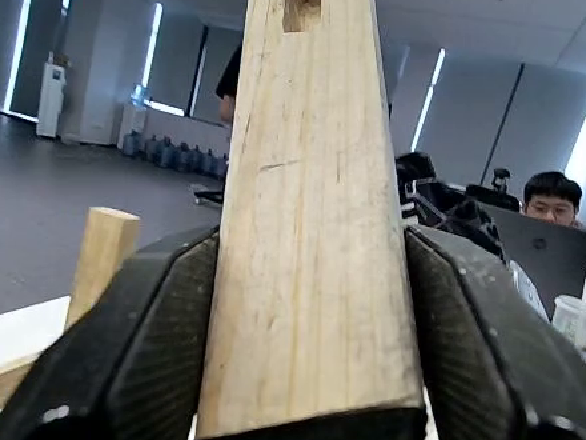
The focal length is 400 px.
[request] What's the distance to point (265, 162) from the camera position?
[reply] Around 10.0 centimetres
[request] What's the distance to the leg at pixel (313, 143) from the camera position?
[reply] Around 9.9 centimetres
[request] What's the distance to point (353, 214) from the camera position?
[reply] Around 8.6 centimetres
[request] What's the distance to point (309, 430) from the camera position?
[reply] Around 6.7 centimetres
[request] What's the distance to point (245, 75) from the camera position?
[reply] Around 11.7 centimetres
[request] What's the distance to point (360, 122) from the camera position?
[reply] Around 9.8 centimetres
